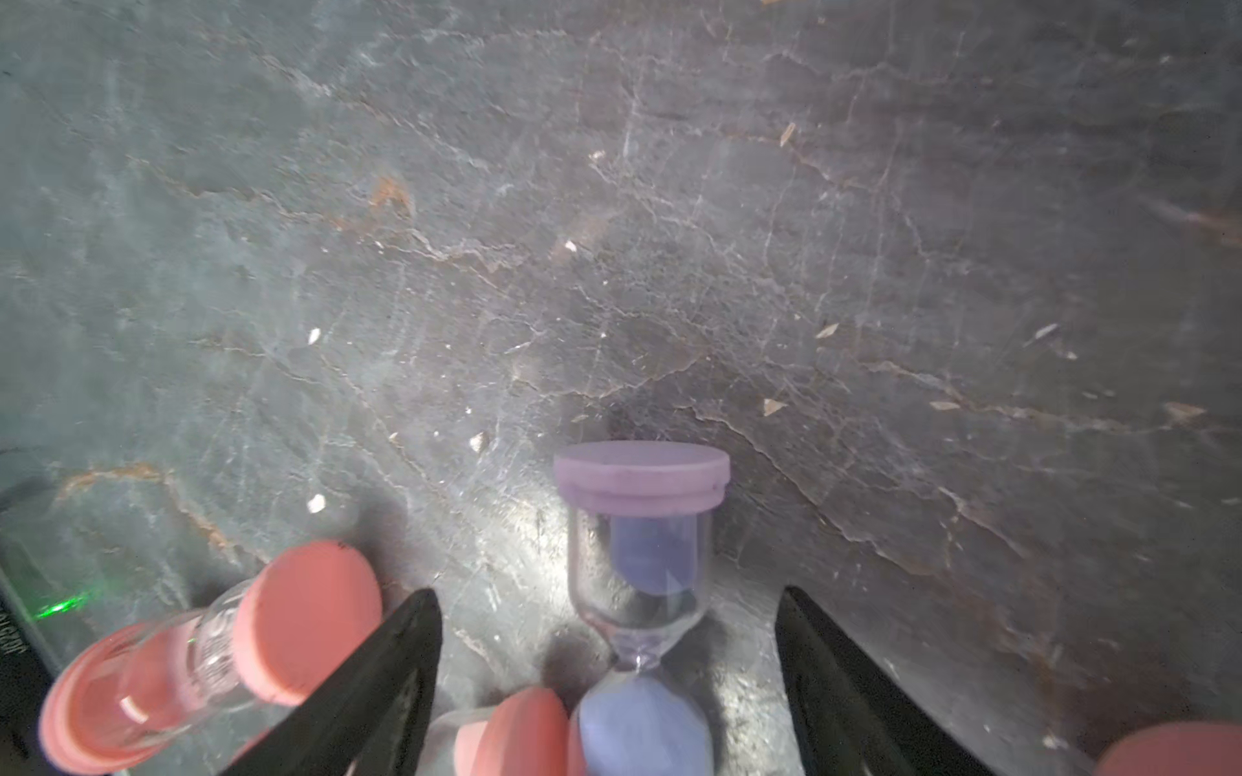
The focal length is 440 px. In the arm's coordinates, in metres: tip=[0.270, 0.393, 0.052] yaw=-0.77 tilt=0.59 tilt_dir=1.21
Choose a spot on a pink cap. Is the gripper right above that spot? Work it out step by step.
Pink cap: pixel (517, 731)
Going straight down, the gripper lands at: (645, 569)
Gap right in the image ~ -0.028 m
Gap up in the image ~ -0.033 m
Image right, in the arm's axes = (cos(yaw), sin(yaw)) = (cos(-0.77), sin(-0.77)) = (0.718, -0.696)
Image up, in the arm's axes = (-sin(yaw), cos(yaw)) = (0.696, 0.718)
Move = gap right * image right + gap up * image up = -0.028 * (0.718, -0.696) + (-0.033) * (0.696, 0.718) = (-0.043, -0.004) m
New position = tip + move = (0.270, 0.393) + (-0.043, -0.004) = (0.227, 0.389) m
Length of the move = sqrt((-0.043)**2 + (-0.004)**2) = 0.043 m
Lined up (within 0.02 m)? 0.043 >= 0.02, so no
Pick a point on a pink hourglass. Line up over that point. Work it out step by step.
Pink hourglass: pixel (202, 657)
Going straight down, the gripper lands at: (645, 569)
Gap right in the image ~ -0.136 m
Gap up in the image ~ -0.030 m
Image right, in the arm's axes = (cos(yaw), sin(yaw)) = (cos(-0.77), sin(-0.77)) = (0.718, -0.696)
Image up, in the arm's axes = (-sin(yaw), cos(yaw)) = (0.696, 0.718)
Move = gap right * image right + gap up * image up = -0.136 * (0.718, -0.696) + (-0.030) * (0.696, 0.718) = (-0.119, 0.073) m
New position = tip + move = (0.270, 0.393) + (-0.119, 0.073) = (0.151, 0.466) m
Length of the move = sqrt((-0.119)**2 + 0.073**2) = 0.140 m
Lined up already (within 0.02 m)? 0.140 >= 0.02, so no
